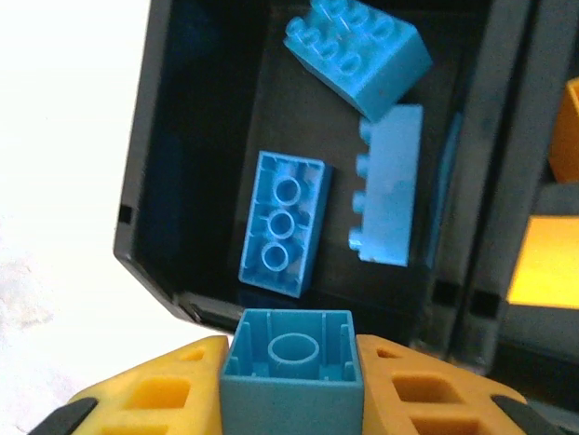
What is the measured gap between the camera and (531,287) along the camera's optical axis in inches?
5.21

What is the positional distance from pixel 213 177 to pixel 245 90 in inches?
1.95

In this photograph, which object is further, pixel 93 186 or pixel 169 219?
pixel 93 186

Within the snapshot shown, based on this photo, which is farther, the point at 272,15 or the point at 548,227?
the point at 272,15

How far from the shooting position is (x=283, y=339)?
0.088 m

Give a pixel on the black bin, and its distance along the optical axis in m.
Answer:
(150,182), 0.138 m

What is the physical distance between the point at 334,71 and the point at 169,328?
0.578ft

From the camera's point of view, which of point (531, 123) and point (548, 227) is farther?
point (548, 227)

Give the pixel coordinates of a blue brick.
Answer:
(289, 354)

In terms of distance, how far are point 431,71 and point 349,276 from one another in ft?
0.346

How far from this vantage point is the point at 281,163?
0.179 meters

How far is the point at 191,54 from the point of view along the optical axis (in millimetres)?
145

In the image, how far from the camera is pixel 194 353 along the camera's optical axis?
80 mm

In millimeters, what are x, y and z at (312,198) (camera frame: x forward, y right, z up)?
(179, 11, 9)

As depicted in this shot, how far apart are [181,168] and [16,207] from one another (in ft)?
0.634

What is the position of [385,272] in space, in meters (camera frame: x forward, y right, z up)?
(0.180, 0.047, -0.027)

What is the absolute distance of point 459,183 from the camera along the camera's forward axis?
101 mm

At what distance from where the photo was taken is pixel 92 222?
0.243 metres

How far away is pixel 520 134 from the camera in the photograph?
95mm
